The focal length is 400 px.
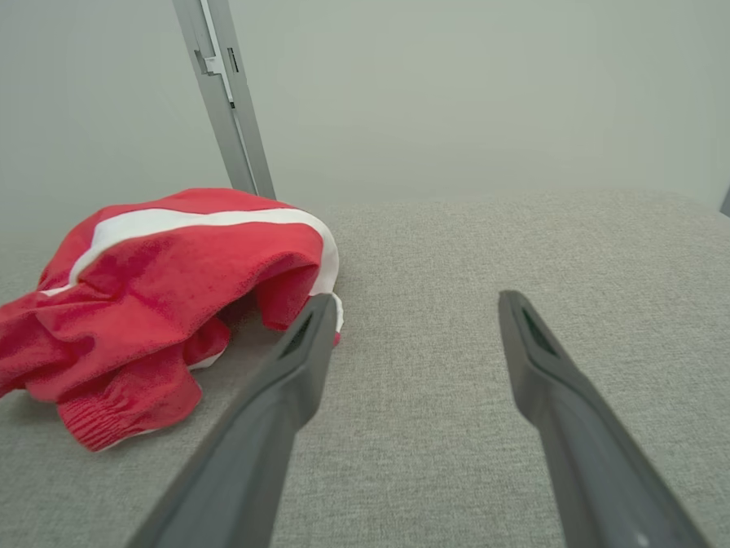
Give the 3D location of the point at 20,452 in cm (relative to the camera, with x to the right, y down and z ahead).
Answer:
(-17.4, 9.1, 21.3)

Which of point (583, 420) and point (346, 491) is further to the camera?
point (346, 491)

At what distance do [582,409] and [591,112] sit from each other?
0.785 m

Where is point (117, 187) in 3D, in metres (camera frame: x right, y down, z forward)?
(-0.451, -0.158, 0.773)

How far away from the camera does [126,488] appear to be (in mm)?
192

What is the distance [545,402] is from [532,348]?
12mm

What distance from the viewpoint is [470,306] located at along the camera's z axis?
0.267 meters

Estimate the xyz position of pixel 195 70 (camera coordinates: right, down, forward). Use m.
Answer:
(-0.270, -0.325, 0.661)

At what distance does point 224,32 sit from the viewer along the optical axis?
62.9 cm

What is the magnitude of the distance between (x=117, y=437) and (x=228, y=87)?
0.620 m

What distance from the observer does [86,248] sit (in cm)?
24.5

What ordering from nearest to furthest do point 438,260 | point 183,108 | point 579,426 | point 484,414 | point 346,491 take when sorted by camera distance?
point 579,426 → point 346,491 → point 484,414 → point 438,260 → point 183,108

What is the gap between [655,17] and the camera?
23.48 inches

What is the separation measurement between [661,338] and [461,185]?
574 millimetres

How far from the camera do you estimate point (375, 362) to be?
234 millimetres

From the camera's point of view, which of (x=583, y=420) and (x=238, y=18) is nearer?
(x=583, y=420)

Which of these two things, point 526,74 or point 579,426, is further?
point 526,74

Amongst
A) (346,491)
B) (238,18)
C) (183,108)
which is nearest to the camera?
(346,491)

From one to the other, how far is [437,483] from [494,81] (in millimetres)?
664

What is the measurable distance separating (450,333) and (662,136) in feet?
2.456

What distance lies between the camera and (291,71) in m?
0.658

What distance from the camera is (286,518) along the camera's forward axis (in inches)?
6.78

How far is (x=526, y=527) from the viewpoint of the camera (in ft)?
0.517
